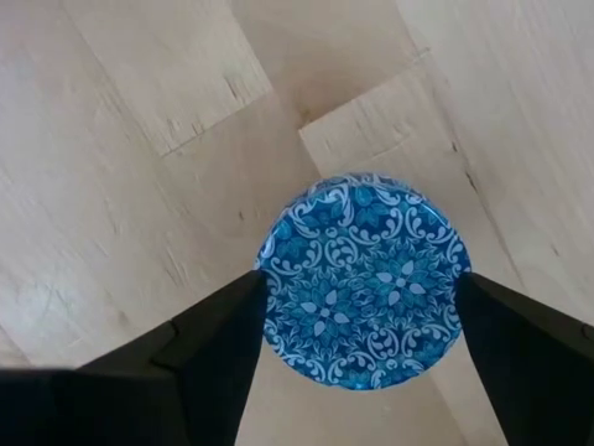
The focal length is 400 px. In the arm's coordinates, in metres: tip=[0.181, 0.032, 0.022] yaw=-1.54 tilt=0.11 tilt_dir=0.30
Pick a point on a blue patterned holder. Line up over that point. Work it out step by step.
Blue patterned holder: at (364, 284)
Going straight down, the gripper lands at: (368, 289)
Gap right in the picture ≈ -0.002 m
Gap up in the picture ≈ 0.002 m
Picture right, in the arm's axes = (cos(yaw), sin(yaw)) = (cos(-1.54), sin(-1.54)) = (0.031, -1.000)
Picture up, in the arm's axes = (-sin(yaw), cos(yaw)) = (1.000, 0.031)
Move = gap right * picture right + gap up * picture up = -0.002 * (0.031, -1.000) + 0.002 * (1.000, 0.031) = (0.002, 0.002) m
Goal = tip + move = (0.181, 0.032) + (0.002, 0.002) = (0.183, 0.034) m
Distance to move = sqrt(0.002^2 + 0.002^2) = 0.003 m
Lined up already (within 0.02 m)? 0.003 < 0.02, so yes
